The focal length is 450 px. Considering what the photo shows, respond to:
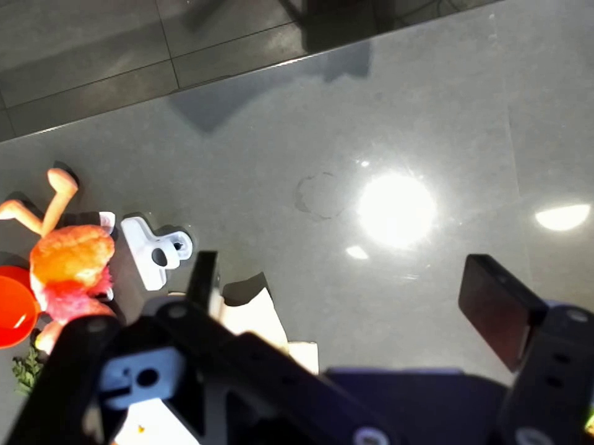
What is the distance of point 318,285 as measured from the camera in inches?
20.07

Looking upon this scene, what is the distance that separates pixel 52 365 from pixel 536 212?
47.8 centimetres

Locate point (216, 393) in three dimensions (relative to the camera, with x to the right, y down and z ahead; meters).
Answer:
(-0.016, 0.035, 0.092)

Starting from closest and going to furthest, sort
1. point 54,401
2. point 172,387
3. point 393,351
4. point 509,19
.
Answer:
point 54,401 < point 172,387 < point 509,19 < point 393,351

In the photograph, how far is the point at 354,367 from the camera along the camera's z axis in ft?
1.737

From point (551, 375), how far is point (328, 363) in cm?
46.0

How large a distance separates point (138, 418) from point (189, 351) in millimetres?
543

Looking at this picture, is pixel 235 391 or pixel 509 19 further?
pixel 509 19

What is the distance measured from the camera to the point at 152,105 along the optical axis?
1.568 ft

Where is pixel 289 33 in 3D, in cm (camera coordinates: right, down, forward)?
(-2.2, -55.3, 132.9)

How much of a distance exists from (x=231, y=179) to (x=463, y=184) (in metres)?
0.238

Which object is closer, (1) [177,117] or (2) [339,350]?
(1) [177,117]

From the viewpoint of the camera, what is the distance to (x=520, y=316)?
133 mm

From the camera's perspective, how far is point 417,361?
52.0cm

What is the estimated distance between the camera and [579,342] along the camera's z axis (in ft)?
0.346

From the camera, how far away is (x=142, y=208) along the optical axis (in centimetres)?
50.6

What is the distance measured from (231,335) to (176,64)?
1.426 meters

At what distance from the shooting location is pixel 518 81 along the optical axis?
0.444 m

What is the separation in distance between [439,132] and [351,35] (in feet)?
3.164

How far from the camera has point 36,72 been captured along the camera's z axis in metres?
1.418

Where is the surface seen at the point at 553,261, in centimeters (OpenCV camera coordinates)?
(25.7, 4.0, 48.1)

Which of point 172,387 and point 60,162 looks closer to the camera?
point 172,387

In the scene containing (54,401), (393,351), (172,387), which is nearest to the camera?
(54,401)
